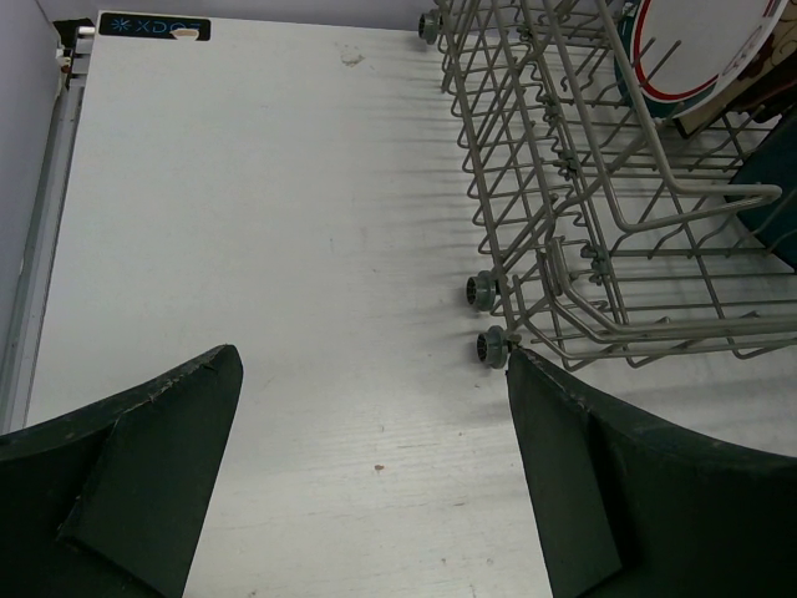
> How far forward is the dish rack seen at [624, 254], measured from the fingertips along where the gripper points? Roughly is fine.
259mm
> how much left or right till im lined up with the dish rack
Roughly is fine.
right 234mm
